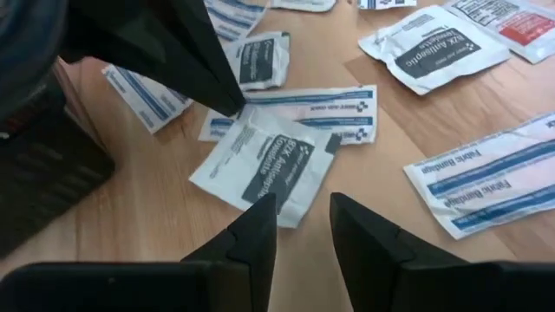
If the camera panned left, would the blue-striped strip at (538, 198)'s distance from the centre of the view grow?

Yes

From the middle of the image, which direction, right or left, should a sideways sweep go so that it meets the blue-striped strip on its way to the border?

Right

